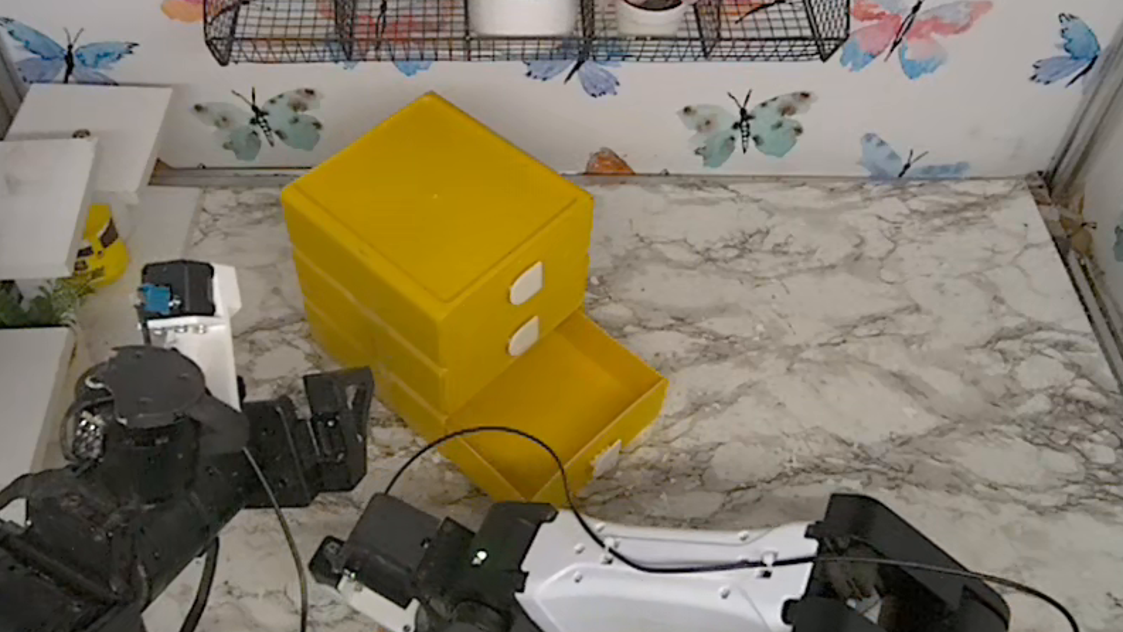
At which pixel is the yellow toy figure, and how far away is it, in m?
(102, 251), 1.078 m
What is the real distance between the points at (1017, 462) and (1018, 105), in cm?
41.4
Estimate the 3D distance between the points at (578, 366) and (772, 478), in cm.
21.5
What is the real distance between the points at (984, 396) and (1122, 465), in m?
0.133
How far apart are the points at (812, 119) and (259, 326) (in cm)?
65.4
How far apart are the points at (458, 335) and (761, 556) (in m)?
0.362
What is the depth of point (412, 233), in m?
0.891
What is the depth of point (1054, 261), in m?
1.164
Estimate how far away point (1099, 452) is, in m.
1.012
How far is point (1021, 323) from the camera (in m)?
1.109
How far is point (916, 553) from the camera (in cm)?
53.3
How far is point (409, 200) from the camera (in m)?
0.916
